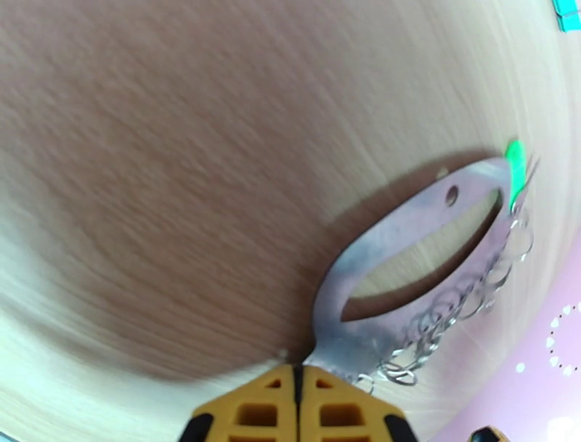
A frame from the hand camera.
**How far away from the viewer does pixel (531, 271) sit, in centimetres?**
24.0

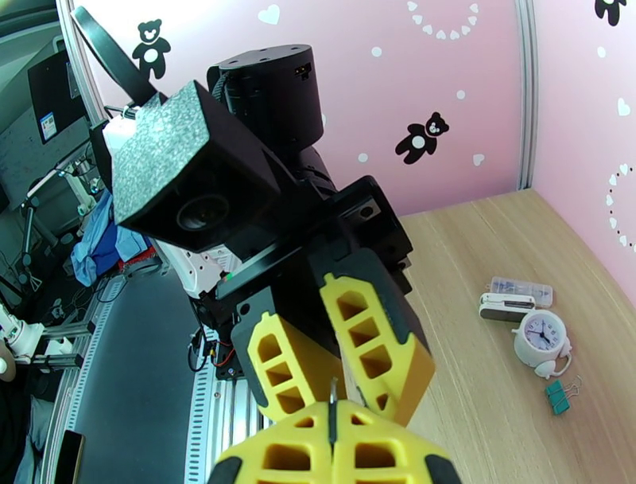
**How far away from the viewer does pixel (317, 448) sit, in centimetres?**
6.6

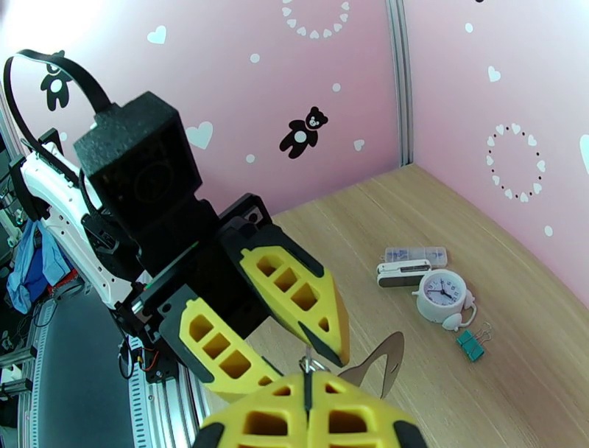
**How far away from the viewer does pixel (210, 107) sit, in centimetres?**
64.7

